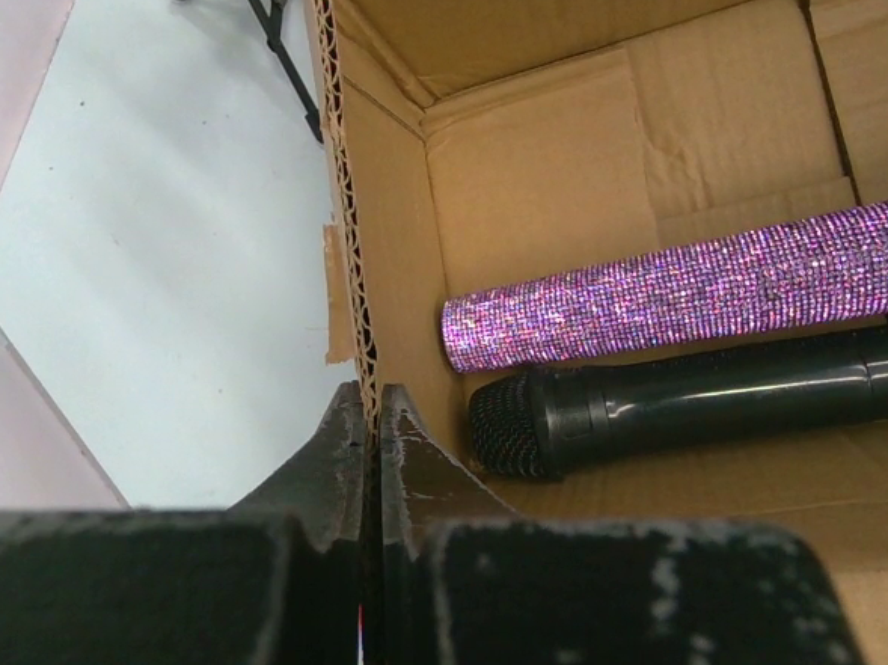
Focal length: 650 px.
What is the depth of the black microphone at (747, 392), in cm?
24.8
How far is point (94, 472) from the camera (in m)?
0.597
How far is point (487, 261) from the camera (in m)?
0.320
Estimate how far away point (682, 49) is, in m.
0.288
